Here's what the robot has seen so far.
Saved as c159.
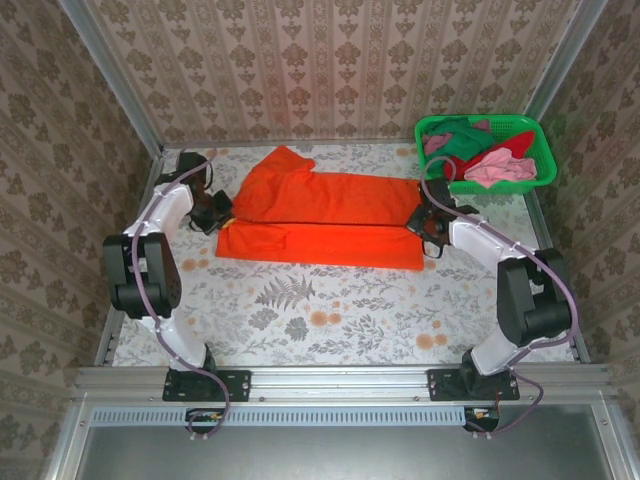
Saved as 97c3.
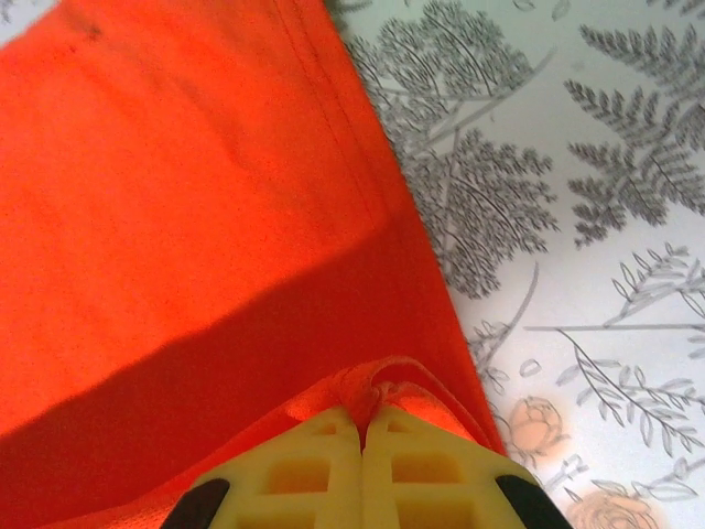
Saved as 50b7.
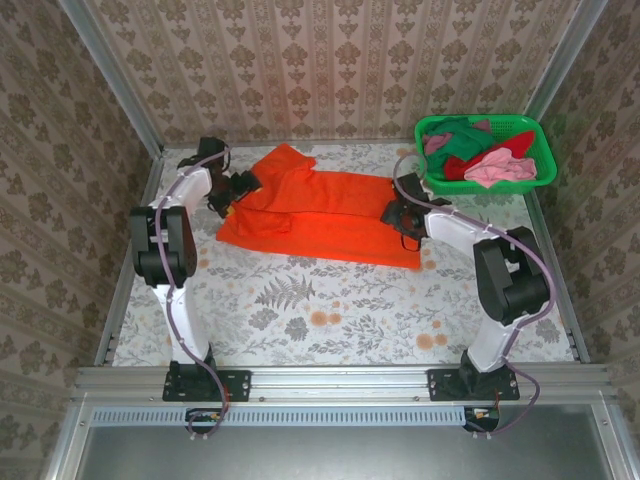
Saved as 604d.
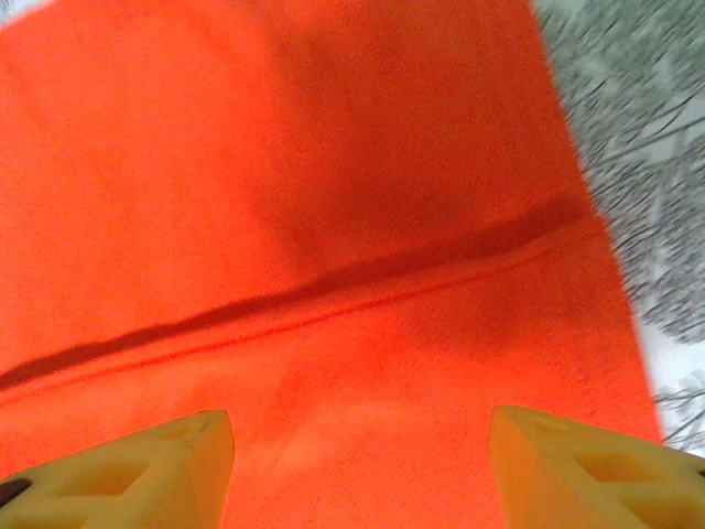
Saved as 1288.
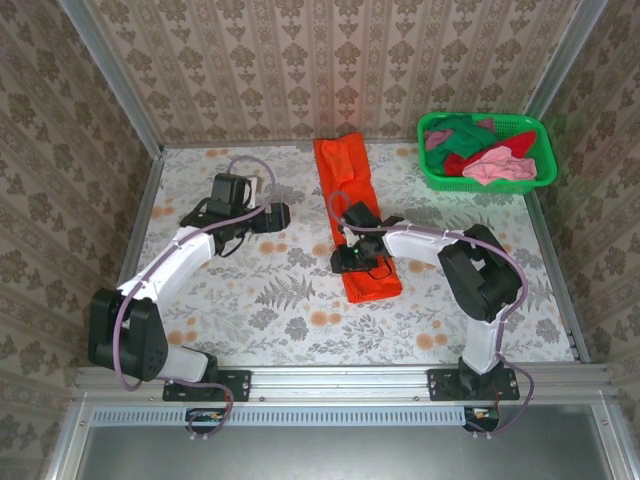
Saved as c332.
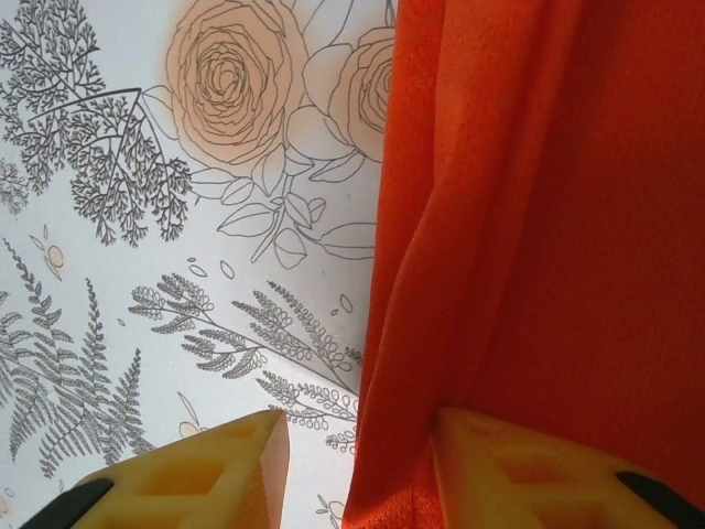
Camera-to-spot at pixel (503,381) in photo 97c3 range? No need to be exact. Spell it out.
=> fifteen centimetres
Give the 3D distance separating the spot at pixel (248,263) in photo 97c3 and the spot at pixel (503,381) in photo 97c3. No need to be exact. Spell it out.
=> ten centimetres
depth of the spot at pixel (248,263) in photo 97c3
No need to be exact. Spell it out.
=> seventeen centimetres
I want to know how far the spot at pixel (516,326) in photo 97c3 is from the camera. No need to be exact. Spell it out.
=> fifteen centimetres
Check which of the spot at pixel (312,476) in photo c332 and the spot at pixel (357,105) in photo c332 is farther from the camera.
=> the spot at pixel (312,476) in photo c332
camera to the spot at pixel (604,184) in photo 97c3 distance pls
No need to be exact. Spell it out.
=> fourteen centimetres
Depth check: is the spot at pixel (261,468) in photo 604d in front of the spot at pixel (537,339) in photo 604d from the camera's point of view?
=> no
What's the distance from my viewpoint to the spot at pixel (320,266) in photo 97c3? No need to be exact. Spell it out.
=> sixteen centimetres
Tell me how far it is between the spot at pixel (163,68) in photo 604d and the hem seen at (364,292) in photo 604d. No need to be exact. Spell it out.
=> twelve centimetres
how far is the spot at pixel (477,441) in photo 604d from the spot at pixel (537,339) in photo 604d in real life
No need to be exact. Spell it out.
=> four centimetres
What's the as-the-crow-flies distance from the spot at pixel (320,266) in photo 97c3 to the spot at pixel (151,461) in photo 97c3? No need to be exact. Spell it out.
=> eleven centimetres
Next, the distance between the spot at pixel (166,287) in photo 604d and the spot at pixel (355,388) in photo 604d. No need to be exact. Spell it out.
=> nine centimetres
